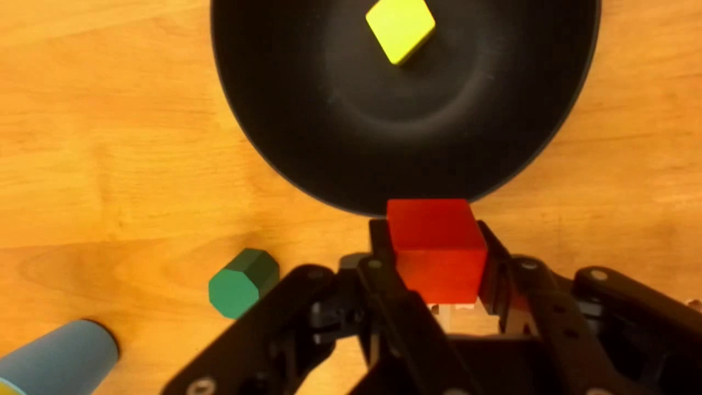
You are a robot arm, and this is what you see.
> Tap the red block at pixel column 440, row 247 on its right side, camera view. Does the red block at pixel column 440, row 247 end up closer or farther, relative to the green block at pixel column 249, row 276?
closer
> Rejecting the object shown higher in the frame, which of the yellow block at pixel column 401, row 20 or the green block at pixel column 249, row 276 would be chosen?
the green block
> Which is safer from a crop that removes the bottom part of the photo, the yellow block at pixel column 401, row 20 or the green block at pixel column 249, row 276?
the yellow block
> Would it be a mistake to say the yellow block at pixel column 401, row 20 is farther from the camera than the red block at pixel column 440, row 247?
no
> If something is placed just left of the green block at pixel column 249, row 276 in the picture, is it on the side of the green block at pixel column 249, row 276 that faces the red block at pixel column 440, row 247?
no
